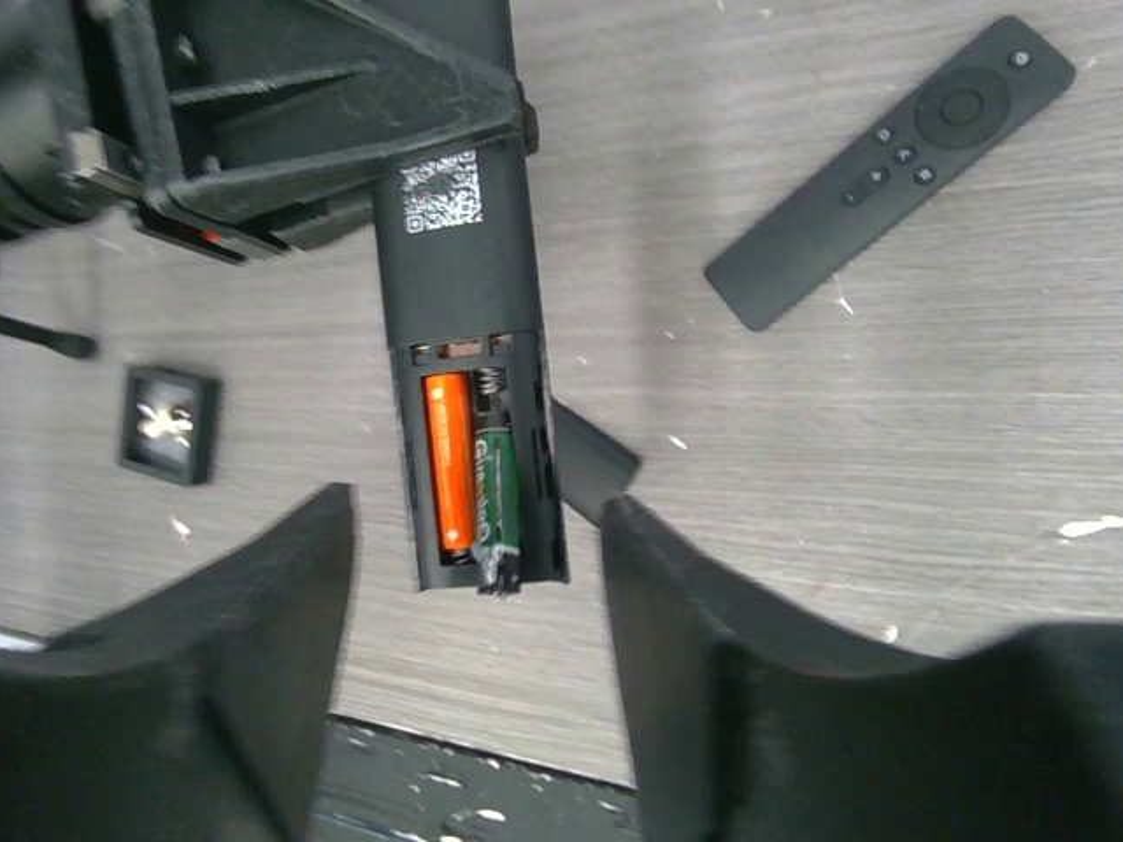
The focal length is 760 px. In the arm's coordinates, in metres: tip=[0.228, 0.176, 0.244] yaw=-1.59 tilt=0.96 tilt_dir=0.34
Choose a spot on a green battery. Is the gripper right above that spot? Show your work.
Green battery: pixel (495, 542)
Where the gripper would land: (544, 493)
Error right in the picture: about -0.008 m
Error up in the picture: about -0.010 m
Picture right, in the arm's axes = (cos(yaw), sin(yaw)) = (cos(-1.59), sin(-1.59)) = (-0.019, -1.000)
Picture up, in the arm's axes = (-sin(yaw), cos(yaw)) = (1.000, -0.019)
Move = error right * picture right + error up * picture up = -0.008 * (-0.019, -1.000) + (-0.010) * (1.000, -0.019) = (-0.010, 0.008) m
Target = tip + move = (0.228, 0.176) + (-0.010, 0.008) = (0.218, 0.184) m
Distance to move = sqrt((-0.010)^2 + 0.008^2) = 0.013 m
Lined up (within 0.02 m)? 0.013 < 0.02, so yes
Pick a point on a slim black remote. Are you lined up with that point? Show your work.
Slim black remote: pixel (1006, 74)
Where the gripper would land: (544, 493)
Error right in the picture: about 0.115 m
Error up in the picture: about 0.153 m
Picture right, in the arm's axes = (cos(yaw), sin(yaw)) = (cos(-1.59), sin(-1.59)) = (-0.019, -1.000)
Picture up, in the arm's axes = (-sin(yaw), cos(yaw)) = (1.000, -0.019)
Move = error right * picture right + error up * picture up = 0.115 * (-0.019, -1.000) + 0.153 * (1.000, -0.019) = (0.151, -0.118) m
Target = tip + move = (0.228, 0.176) + (0.151, -0.118) = (0.379, 0.058) m
Distance to move = sqrt(0.151^2 + (-0.118)^2) = 0.192 m
Lined up (within 0.02 m)? 0.192 >= 0.02, so no
